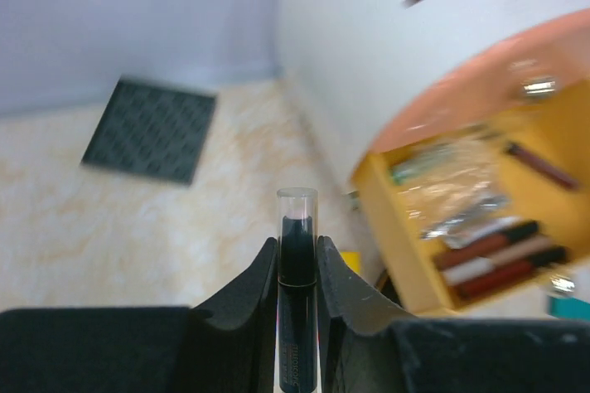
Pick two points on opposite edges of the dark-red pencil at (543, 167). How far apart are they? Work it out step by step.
Real size ≈ 7.4 cm
Endpoints: (507, 145), (577, 188)
Size in the image = √((577 - 507)² + (188 - 145)²) = 82 px
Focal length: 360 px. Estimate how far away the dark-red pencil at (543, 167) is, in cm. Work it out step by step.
Depth = focal length × real size / size in the image = 360 × 7.4 / 82 = 32.5 cm
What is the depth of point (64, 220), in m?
0.396
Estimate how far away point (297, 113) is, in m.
0.469
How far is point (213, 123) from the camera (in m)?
0.455
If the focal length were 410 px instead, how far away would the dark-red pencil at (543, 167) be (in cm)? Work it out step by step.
Depth = focal length × real size / size in the image = 410 × 7.4 / 82 = 37.0 cm
